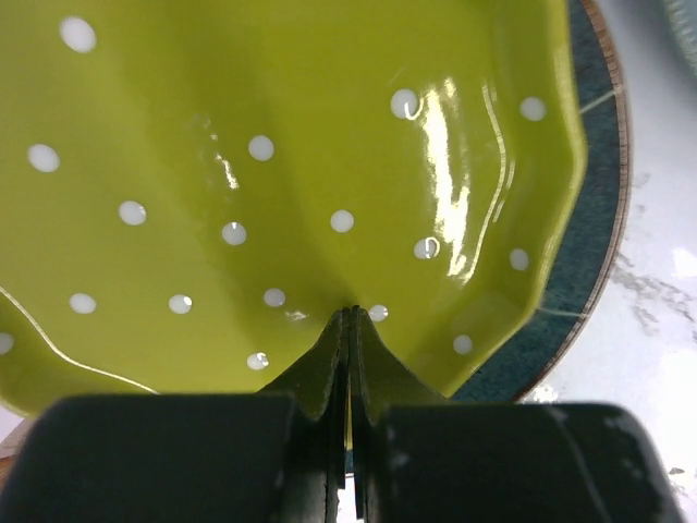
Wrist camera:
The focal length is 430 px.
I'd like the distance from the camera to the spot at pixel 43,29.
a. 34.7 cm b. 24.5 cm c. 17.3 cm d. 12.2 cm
d.
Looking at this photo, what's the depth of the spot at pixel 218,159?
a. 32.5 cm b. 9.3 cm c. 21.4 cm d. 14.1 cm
d.
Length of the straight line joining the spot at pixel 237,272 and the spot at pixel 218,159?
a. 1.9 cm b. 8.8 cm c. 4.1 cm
c.
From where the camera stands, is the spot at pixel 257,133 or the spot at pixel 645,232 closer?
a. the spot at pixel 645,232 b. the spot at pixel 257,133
b.
